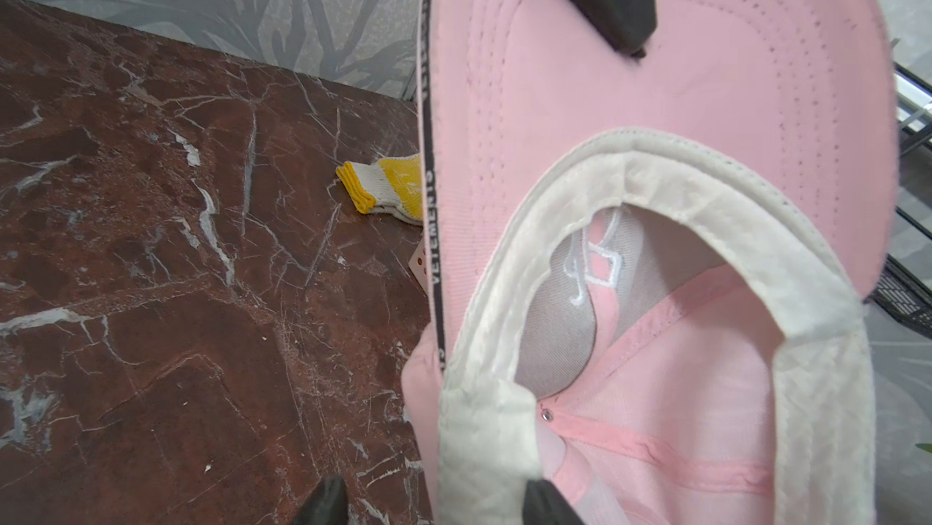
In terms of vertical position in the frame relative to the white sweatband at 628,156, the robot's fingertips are further down.
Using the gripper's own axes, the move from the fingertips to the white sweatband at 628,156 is 60 mm to the right, 71 mm up and 57 mm forward.
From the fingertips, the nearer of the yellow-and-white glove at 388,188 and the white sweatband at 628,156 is the white sweatband.
